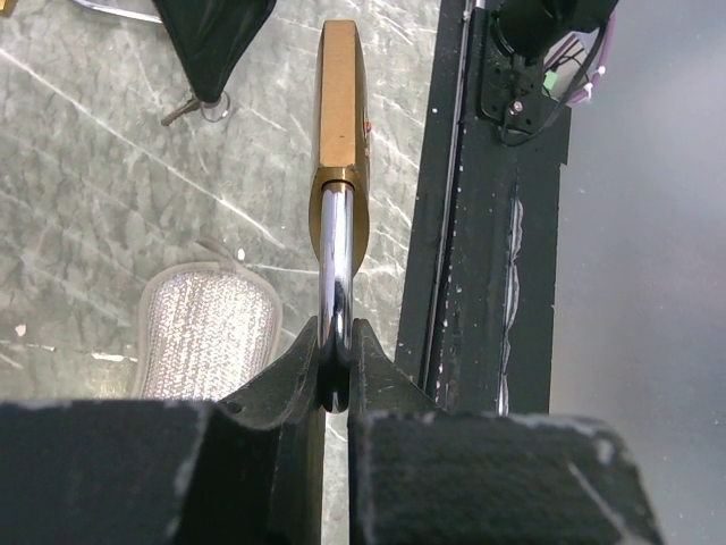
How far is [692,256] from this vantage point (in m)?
0.502

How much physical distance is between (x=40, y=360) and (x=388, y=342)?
0.238 metres

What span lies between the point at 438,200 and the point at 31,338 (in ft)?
1.054

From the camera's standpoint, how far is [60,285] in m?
0.283

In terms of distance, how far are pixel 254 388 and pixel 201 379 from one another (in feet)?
0.737

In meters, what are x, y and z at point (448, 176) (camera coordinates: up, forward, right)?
(0.091, 0.408, 0.080)

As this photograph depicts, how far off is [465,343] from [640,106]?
1.187ft

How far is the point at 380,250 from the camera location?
36.7cm

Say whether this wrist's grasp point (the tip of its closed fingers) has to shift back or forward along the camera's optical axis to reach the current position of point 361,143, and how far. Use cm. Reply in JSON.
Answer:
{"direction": "back", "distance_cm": 4.1}

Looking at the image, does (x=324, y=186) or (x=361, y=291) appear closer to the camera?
(x=324, y=186)

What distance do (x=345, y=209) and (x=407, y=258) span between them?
0.280 meters

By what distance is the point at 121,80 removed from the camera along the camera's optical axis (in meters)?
0.312

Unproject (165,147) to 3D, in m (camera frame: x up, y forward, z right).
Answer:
(0.092, 0.316, -0.141)

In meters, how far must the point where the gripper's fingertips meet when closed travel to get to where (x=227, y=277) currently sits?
0.180

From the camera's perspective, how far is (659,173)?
1.639 feet

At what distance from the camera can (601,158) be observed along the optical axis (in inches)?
18.47

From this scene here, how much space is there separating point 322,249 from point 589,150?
1.491 ft

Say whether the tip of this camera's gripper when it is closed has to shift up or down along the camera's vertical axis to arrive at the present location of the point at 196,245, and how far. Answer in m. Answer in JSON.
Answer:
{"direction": "up", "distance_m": 0.039}

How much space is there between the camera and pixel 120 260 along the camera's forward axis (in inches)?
11.68

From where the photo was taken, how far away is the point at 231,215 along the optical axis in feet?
1.073

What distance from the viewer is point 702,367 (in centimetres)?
48.5

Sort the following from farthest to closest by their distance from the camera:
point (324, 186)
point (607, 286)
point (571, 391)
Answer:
point (607, 286)
point (571, 391)
point (324, 186)

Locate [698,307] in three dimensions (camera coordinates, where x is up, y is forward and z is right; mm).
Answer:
(-36, 495, 379)

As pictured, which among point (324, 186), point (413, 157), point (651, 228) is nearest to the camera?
point (324, 186)

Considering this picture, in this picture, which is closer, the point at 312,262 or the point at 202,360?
the point at 202,360

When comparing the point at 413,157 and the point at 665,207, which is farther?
the point at 665,207

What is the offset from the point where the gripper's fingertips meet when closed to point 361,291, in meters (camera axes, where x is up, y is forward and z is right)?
(0.005, 0.206, 0.006)
